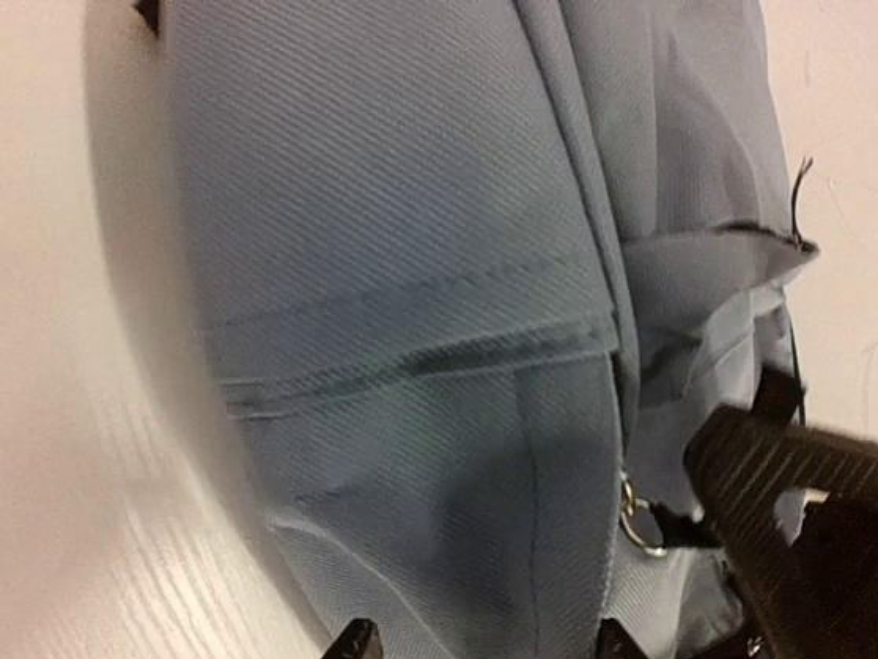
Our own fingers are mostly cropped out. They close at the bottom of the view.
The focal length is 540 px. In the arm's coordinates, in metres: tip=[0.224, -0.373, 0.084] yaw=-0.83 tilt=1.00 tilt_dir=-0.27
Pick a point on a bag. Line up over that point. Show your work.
Bag: at (494, 252)
Where the gripper would land: (423, 614)
Error right in the picture ≈ 0.006 m
Error up in the picture ≈ 0.073 m
Picture right, in the arm's axes = (cos(yaw), sin(yaw)) = (cos(-0.83), sin(-0.83)) = (0.675, -0.738)
Picture up, in the arm's axes = (-sin(yaw), cos(yaw)) = (0.738, 0.675)
Move = error right · picture right + error up · picture up = 0.006 · (0.675, -0.738) + 0.073 · (0.738, 0.675) = (0.058, 0.045) m
Target = tip + move = (0.224, -0.373) + (0.058, 0.045) = (0.282, -0.328) m
Length of the move = √(0.058² + 0.045²) = 0.073 m
Lined up already (within 0.02 m)? 0.073 ≥ 0.02, so no
